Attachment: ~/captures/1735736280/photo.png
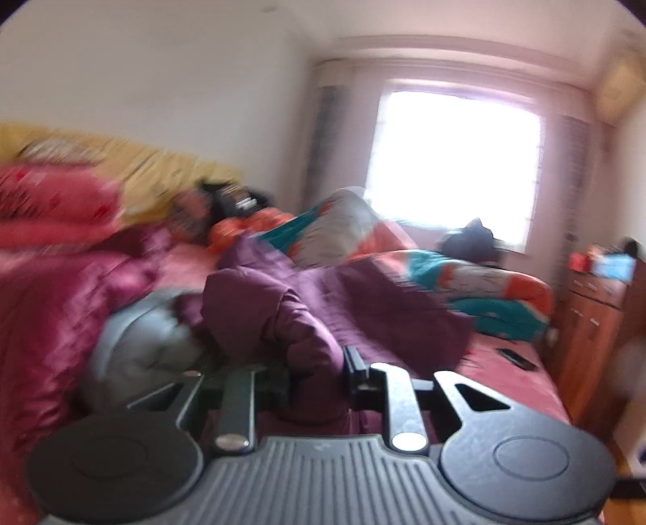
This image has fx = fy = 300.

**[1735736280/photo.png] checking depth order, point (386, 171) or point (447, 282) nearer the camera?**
Looks like point (447, 282).

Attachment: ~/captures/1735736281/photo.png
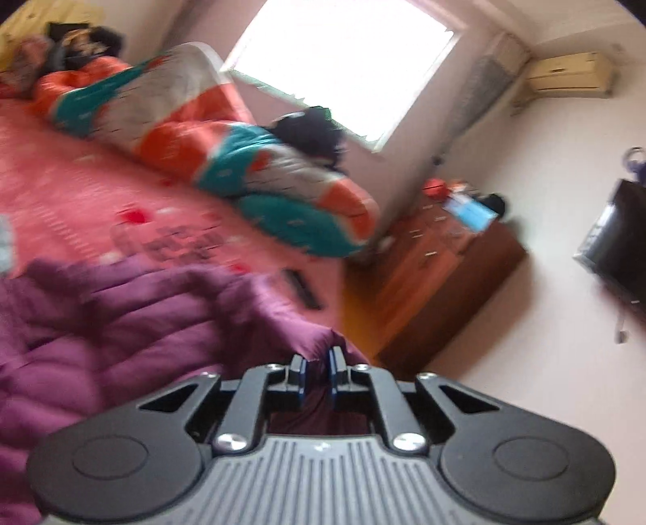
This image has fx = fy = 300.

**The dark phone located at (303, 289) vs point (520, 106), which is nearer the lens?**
That would be the dark phone located at (303, 289).

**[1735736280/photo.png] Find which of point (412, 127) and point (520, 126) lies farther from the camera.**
Farther: point (412, 127)

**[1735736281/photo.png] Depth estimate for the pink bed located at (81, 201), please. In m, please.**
The camera is 0.44 meters from the pink bed located at (81, 201).

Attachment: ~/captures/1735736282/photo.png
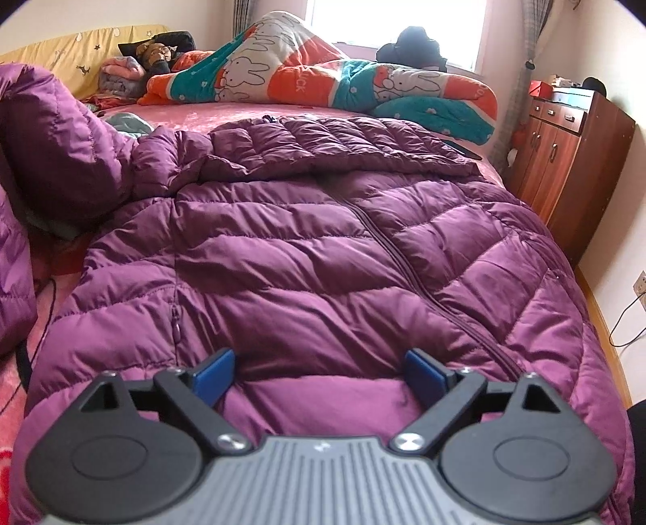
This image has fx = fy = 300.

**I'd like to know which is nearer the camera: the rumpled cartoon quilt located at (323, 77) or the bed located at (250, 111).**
The bed sits closer.

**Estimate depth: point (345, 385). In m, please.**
Roughly 0.13 meters from the viewpoint.

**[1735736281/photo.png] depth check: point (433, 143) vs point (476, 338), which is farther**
That's point (433, 143).

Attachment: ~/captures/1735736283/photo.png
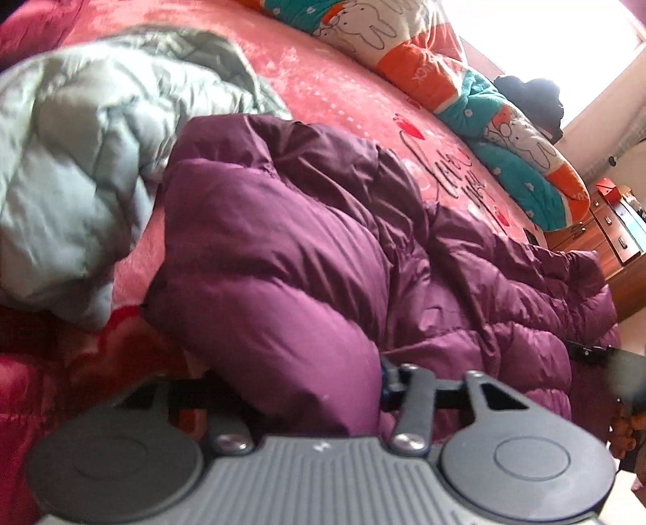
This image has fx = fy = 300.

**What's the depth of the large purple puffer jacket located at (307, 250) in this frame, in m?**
It's about 0.10 meters away.

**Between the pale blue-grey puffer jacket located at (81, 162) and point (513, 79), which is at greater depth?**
The farther one is point (513, 79).

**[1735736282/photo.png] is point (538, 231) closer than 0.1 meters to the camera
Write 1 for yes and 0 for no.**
0

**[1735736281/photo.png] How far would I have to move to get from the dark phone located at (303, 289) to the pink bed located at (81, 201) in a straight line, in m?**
~0.51 meters

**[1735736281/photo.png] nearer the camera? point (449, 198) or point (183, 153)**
point (183, 153)

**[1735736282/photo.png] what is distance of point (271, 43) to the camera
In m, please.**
It's 0.78 meters away.

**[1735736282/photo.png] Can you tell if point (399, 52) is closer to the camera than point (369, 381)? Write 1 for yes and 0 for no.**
0

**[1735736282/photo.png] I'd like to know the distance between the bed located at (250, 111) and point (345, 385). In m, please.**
Approximately 0.75 meters.

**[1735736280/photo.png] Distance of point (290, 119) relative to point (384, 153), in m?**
approx 0.86 meters

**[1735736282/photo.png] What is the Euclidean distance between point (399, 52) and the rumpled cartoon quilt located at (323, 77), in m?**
Best guess: 0.35 meters.

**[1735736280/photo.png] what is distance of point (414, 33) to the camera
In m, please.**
Maybe 1.72 meters.

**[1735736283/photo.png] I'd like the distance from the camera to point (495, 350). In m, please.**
Depth: 0.17 meters.

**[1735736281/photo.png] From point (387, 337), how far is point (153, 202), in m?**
The distance is about 1.19 meters.

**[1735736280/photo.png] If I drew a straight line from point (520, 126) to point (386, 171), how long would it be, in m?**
They're about 1.22 meters apart.

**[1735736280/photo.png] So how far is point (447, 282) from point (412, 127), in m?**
I'd say 1.85 meters.

